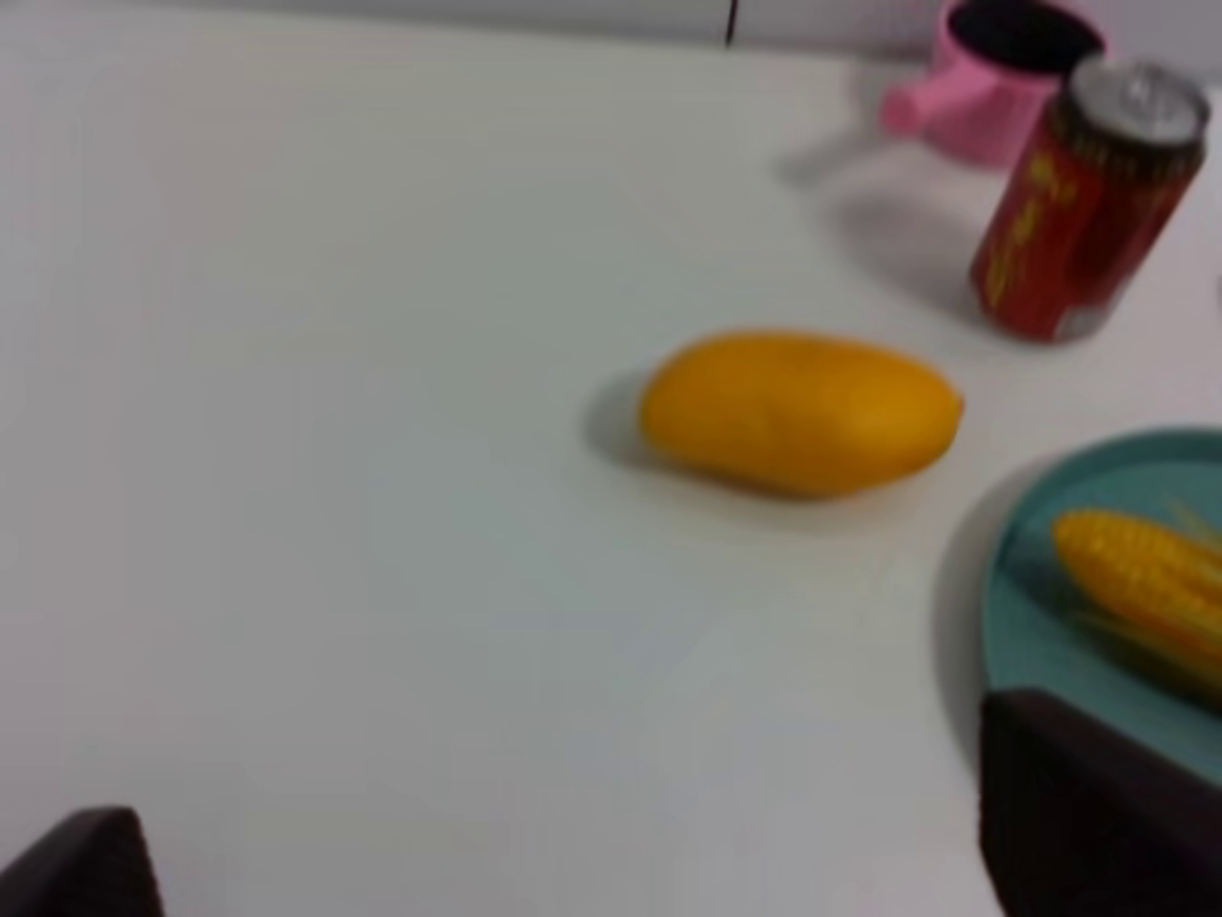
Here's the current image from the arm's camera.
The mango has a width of 0.063 meters.
